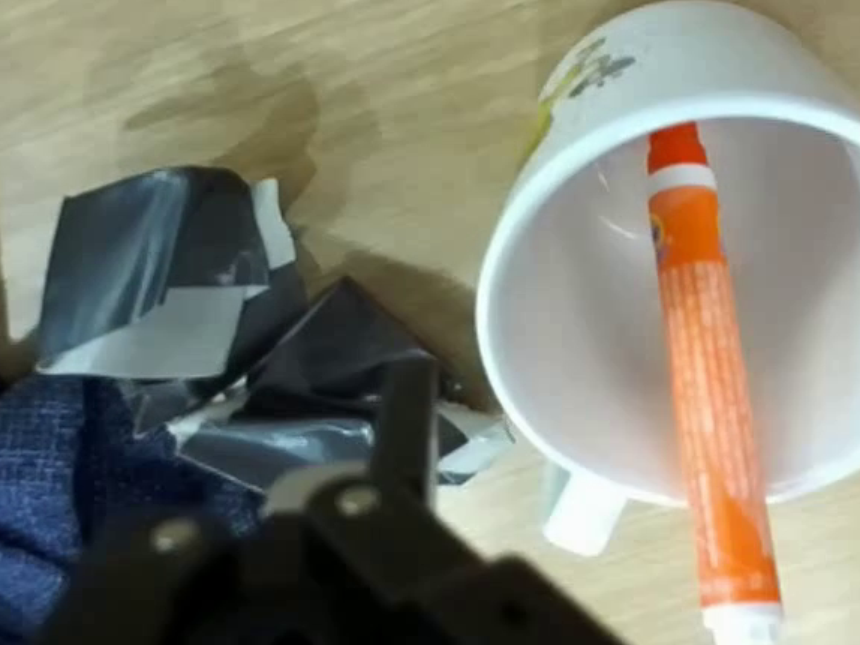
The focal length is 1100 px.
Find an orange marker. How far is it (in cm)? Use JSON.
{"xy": [709, 393], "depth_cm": 22.6}
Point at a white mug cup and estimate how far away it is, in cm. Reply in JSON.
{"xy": [728, 57], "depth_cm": 20.9}
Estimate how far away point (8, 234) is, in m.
0.306
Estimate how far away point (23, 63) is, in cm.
28.0
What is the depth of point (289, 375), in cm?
30.1
